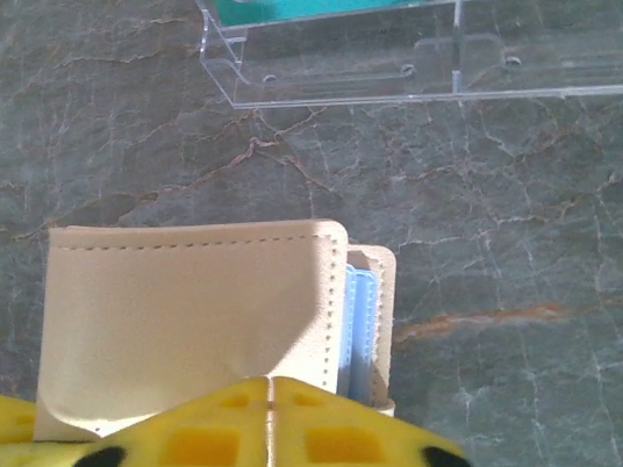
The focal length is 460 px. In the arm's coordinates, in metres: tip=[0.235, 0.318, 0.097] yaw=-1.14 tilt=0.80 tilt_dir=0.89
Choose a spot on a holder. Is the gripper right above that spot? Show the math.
Holder: at (193, 302)
Spot straight below the gripper: (367, 374)
Error right in the image ~ -0.011 m
Error up in the image ~ 0.019 m
Image right, in the arm's axes = (cos(yaw), sin(yaw)) = (cos(-1.14), sin(-1.14)) = (0.418, -0.909)
Image up, in the arm's axes = (-sin(yaw), cos(yaw)) = (0.909, 0.418)
Move = error right * image right + error up * image up = -0.011 * (0.418, -0.909) + 0.019 * (0.909, 0.418) = (0.013, 0.018) m
New position = tip + move = (0.235, 0.318) + (0.013, 0.018) = (0.248, 0.336) m
Distance to move = sqrt(0.013**2 + 0.018**2) = 0.022 m
Lined up (within 0.02 m)? 0.022 >= 0.02, so no
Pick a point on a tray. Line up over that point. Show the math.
Tray: at (385, 70)
Spot straight below the gripper: (367, 374)
Error right in the image ~ 0.015 m
Error up in the image ~ 0.121 m
Image right, in the arm's axes = (cos(yaw), sin(yaw)) = (cos(-1.14), sin(-1.14)) = (0.418, -0.909)
Image up, in the arm's axes = (-sin(yaw), cos(yaw)) = (0.909, 0.418)
Move = error right * image right + error up * image up = 0.015 * (0.418, -0.909) + 0.121 * (0.909, 0.418) = (0.116, 0.037) m
New position = tip + move = (0.235, 0.318) + (0.116, 0.037) = (0.351, 0.355) m
Distance to move = sqrt(0.116**2 + 0.037**2) = 0.122 m
Lined up already (within 0.02 m)? 0.122 >= 0.02, so no
